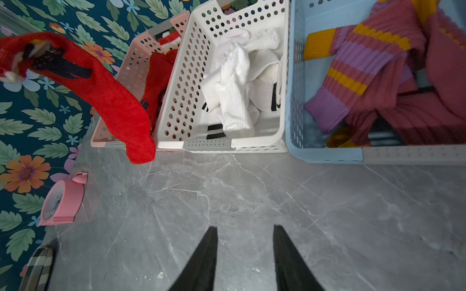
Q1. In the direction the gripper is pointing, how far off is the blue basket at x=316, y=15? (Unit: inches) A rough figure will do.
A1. 12 inches

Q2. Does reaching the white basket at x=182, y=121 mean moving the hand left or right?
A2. left

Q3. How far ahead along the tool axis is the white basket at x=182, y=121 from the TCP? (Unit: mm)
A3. 232 millimetres

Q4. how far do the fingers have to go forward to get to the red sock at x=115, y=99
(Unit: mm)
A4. 158 millimetres

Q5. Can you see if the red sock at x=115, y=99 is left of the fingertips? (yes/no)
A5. yes

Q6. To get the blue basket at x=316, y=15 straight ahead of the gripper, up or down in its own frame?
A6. up

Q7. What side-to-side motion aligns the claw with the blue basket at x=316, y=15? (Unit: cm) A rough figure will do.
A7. 14 centimetres right

